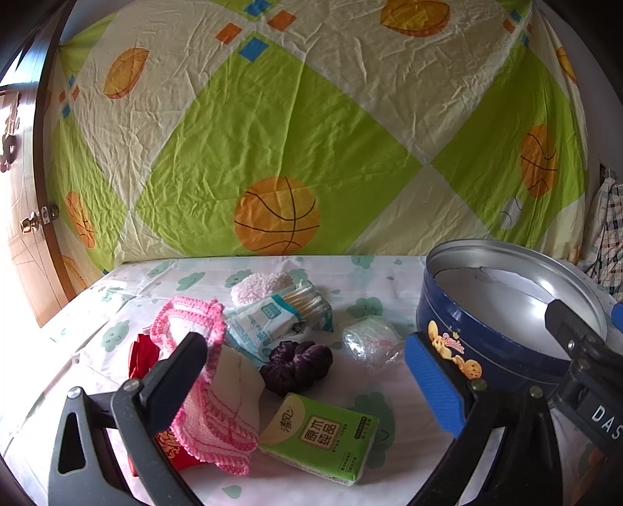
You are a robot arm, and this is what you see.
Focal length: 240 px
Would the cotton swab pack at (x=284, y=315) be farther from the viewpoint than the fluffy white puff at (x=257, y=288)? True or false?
false
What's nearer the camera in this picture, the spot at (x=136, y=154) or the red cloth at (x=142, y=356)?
the red cloth at (x=142, y=356)
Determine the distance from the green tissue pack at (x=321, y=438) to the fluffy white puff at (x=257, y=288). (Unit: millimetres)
about 195 mm
